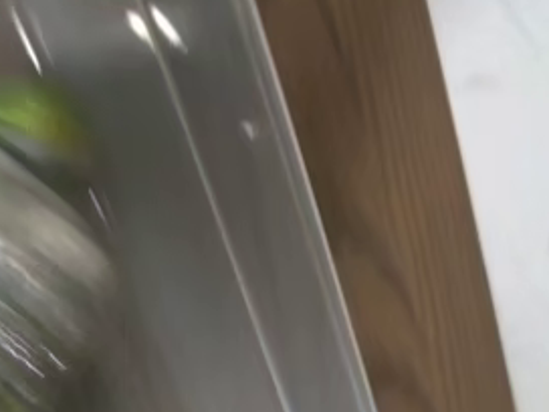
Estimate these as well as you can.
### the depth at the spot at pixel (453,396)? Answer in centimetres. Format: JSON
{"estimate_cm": 36.7}

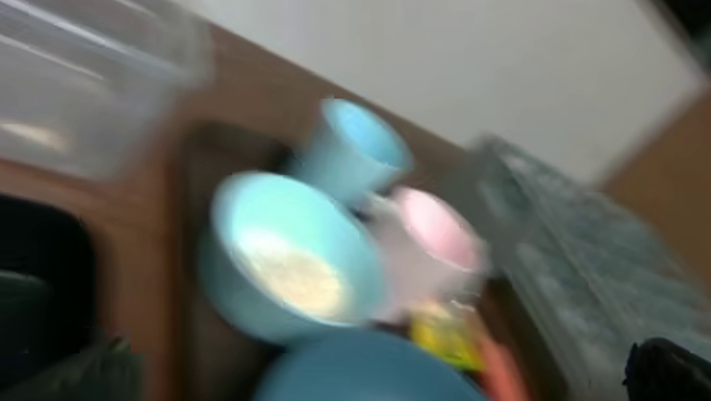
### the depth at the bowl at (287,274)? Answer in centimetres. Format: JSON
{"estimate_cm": 36.3}

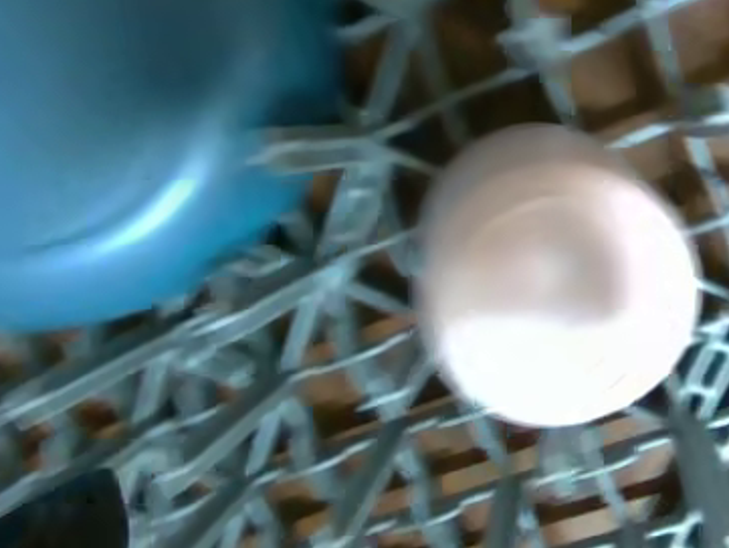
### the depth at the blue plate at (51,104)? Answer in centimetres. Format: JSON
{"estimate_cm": 18.5}

